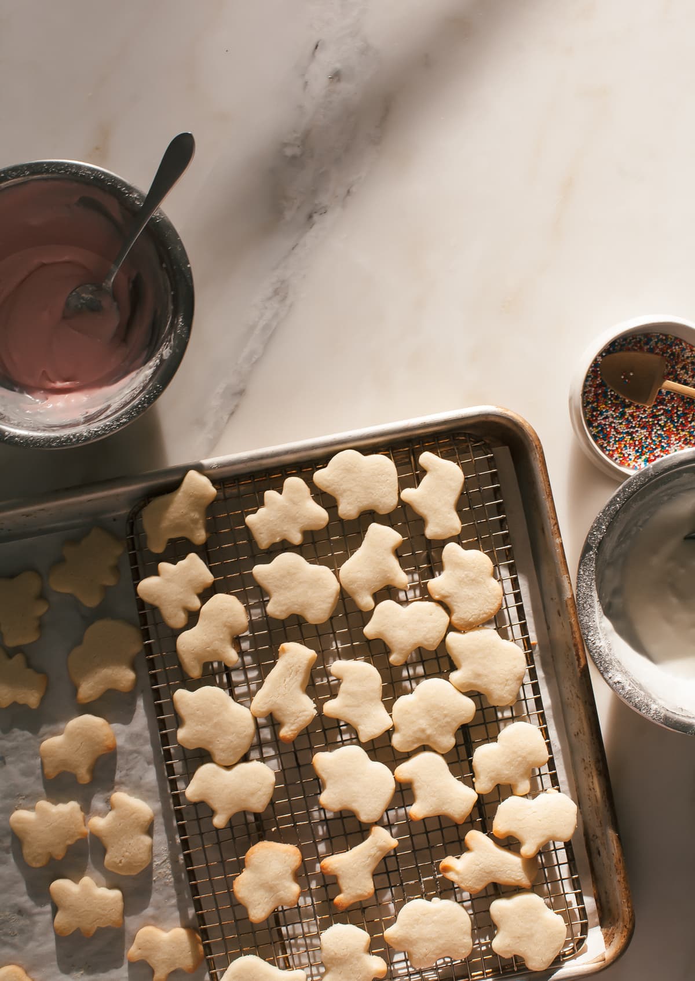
Query: What's the spatial distance between the animal cracker cookie at x=287, y=690 and the metal spoon at x=147, y=209?
Result: The distance is about 311 mm.
Query: Please verify whether the lens is less than 1300 mm from the animal cracker cookie at x=287, y=690.
Result: yes
Query: Which object, the metal spoon or the spot at x=641, y=290, has more distance to the camera?
Result: The spot at x=641, y=290 is further.
Query: Determine the distance from the spot at x=422, y=123 to the bear-shaped cookie at x=437, y=496.
Result: Just about 263 mm.
Query: Distance of the spot at x=431, y=583 relative to the spot at x=248, y=594?
Result: Around 124 mm, point to point.
Query: How far does the bear-shaped cookie at x=437, y=496 lie from the point of view of this shot?
Result: The depth is 742 mm.
